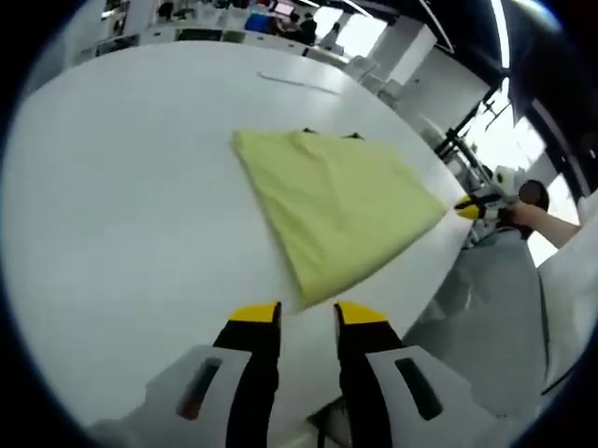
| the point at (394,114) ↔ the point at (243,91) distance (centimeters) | 79 |
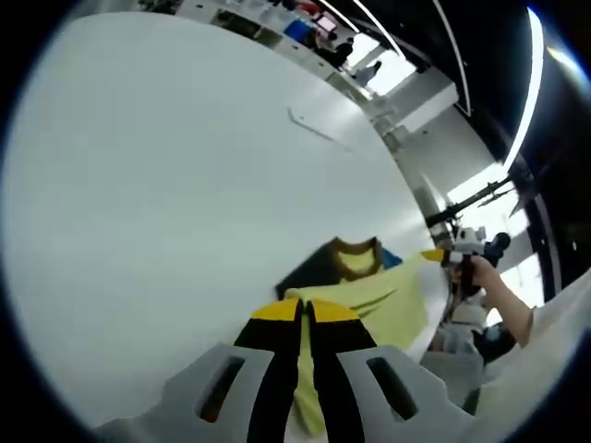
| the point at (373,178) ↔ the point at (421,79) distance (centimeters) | 455 |
